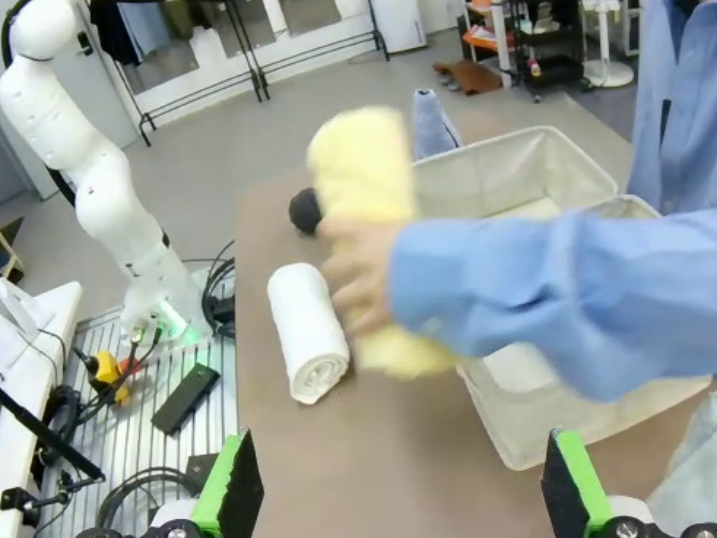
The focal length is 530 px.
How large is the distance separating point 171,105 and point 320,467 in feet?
13.880

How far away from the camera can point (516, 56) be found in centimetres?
301.6

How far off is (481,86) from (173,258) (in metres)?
2.740

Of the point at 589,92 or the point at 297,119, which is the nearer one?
the point at 589,92

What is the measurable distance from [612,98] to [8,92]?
3.045 metres

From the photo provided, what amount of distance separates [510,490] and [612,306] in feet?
0.982

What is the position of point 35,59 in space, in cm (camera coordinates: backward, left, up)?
(-71.5, 53.6, 35.2)

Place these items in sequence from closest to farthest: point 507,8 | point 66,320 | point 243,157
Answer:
point 66,320, point 507,8, point 243,157

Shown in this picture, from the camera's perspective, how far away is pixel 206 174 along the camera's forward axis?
330.6 centimetres

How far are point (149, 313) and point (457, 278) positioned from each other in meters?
0.841

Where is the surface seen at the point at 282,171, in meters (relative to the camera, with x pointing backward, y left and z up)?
(-3.015, 0.441, 0.563)

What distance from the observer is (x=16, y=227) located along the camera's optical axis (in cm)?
380.4

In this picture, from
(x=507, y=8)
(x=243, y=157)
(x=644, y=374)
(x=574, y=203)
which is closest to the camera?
(x=644, y=374)

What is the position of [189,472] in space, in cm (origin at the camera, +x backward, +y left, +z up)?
(-80.0, 28.4, -33.2)

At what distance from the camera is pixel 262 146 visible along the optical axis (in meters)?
3.368

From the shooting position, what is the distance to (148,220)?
953 mm

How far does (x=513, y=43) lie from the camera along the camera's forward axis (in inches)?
116.73

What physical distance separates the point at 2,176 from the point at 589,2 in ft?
15.632

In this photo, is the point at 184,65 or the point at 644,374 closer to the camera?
the point at 644,374

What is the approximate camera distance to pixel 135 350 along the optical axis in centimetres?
102.4

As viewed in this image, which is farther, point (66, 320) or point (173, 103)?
point (173, 103)

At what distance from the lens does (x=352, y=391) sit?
680mm

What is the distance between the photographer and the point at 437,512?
526 mm
